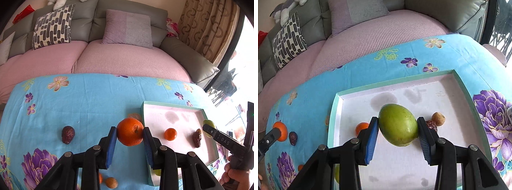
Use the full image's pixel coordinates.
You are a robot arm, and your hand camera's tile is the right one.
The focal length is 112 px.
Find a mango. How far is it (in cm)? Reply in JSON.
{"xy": [398, 127], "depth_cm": 9.9}
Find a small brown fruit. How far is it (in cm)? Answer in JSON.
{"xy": [438, 118], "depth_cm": 18.3}
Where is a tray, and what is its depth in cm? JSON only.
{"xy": [461, 84], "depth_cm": 21.6}
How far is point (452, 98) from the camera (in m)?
0.224
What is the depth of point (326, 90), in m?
0.301
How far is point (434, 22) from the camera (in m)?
0.456
